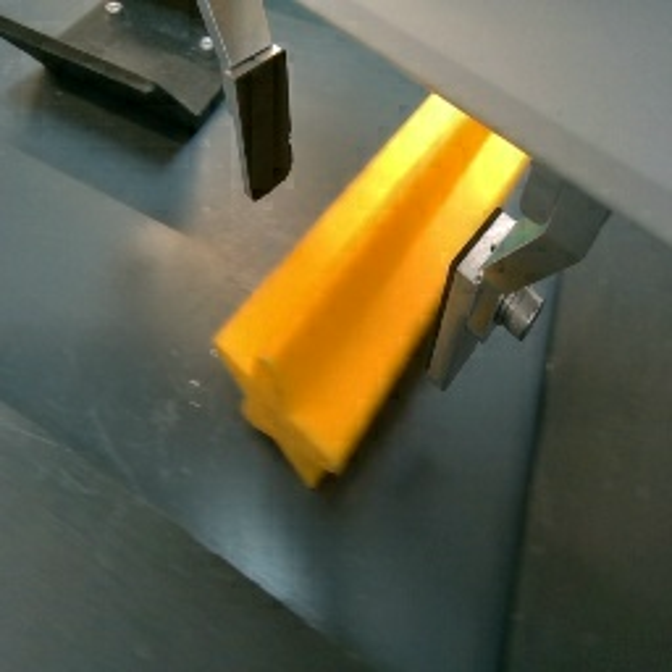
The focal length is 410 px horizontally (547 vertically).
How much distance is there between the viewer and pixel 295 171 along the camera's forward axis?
0.227 m

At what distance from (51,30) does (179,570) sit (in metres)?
0.303

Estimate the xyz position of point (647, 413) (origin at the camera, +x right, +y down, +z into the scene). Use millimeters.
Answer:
(103, 19, 131)

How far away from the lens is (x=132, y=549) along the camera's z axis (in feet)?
0.403

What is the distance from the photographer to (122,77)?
0.657ft

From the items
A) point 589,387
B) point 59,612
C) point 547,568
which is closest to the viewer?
point 59,612

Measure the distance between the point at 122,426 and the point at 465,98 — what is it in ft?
0.500

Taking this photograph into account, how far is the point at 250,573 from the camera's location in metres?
0.140

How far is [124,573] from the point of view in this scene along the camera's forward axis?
11.7cm

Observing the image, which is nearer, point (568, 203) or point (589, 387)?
point (568, 203)

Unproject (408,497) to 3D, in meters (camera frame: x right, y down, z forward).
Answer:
(0.030, 0.045, 0.152)

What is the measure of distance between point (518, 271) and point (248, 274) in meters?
0.130

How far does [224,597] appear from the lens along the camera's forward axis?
0.122 m

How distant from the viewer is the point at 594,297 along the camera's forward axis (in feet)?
0.557

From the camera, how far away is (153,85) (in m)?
0.198

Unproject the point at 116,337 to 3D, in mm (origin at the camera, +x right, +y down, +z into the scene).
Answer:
(-93, 0, 178)

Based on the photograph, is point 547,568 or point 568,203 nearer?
point 568,203

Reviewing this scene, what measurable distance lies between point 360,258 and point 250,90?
0.059 m

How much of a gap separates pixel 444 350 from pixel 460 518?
5.5 centimetres

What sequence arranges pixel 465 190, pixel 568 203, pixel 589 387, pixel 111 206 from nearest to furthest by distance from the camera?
pixel 568 203, pixel 589 387, pixel 465 190, pixel 111 206

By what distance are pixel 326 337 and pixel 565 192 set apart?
0.237 ft

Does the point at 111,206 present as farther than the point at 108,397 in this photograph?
Yes

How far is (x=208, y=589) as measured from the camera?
12.2 cm
